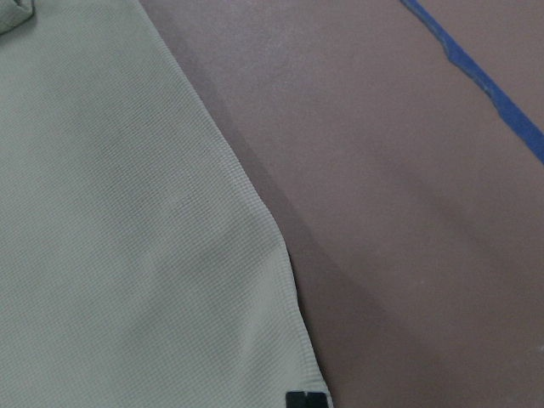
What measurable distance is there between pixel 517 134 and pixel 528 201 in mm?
34

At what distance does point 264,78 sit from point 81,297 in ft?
0.530

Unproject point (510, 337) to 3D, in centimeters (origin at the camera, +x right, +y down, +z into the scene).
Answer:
(11.0, 6.2, 18.1)

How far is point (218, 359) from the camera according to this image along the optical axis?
19.9cm

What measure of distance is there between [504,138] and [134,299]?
210 millimetres

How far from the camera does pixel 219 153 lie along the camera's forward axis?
0.727 ft

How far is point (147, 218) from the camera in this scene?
0.221 m

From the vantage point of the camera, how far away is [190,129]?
0.227 meters

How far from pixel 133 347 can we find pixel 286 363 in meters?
0.083

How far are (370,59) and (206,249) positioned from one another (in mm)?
139

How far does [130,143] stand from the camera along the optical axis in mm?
233

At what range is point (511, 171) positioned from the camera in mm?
195

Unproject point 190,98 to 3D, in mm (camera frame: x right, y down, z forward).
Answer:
(-48, -61, 230)

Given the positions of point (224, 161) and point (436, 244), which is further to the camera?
point (224, 161)

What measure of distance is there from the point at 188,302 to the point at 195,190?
0.198ft

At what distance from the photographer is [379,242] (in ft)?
0.655

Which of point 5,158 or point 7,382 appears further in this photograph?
point 5,158

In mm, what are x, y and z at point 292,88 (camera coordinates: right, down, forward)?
(11, -65, 224)

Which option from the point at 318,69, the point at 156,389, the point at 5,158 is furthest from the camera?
the point at 5,158

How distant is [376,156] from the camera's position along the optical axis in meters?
0.208

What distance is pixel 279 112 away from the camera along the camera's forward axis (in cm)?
22.3

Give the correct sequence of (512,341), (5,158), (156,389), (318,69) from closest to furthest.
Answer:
(512,341)
(156,389)
(318,69)
(5,158)
